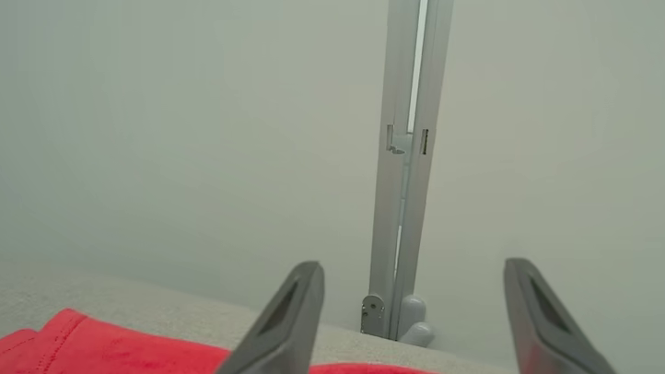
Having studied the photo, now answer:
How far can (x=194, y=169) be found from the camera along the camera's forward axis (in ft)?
2.476

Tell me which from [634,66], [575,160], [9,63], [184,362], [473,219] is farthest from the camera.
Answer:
[9,63]

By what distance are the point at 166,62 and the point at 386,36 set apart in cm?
33.4

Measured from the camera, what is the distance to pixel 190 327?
40.2 cm

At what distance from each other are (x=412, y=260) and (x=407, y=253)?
13 mm

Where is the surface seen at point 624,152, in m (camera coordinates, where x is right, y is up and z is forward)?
(0.363, 0.046, 0.529)

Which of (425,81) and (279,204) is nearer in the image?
(425,81)

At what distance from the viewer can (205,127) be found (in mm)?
728

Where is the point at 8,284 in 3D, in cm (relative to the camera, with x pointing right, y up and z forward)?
(-30.8, -9.4, 46.3)

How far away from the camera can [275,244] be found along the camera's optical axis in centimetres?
74.3

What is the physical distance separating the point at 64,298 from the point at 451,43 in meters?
0.507

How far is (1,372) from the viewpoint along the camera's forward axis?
0.300m

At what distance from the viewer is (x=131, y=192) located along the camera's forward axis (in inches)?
32.04

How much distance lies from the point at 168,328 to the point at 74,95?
1.803ft

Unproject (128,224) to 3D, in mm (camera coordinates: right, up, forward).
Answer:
(-351, -68, 837)

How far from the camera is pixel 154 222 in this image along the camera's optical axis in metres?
0.815

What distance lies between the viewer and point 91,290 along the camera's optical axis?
461 millimetres

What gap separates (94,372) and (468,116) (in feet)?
1.608

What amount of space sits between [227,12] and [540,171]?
475 mm

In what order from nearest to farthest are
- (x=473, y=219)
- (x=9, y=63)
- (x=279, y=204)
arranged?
1. (x=473, y=219)
2. (x=279, y=204)
3. (x=9, y=63)

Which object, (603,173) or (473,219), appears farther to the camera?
(473,219)

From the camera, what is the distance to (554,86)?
54.3 cm

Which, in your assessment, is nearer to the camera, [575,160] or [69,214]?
[575,160]
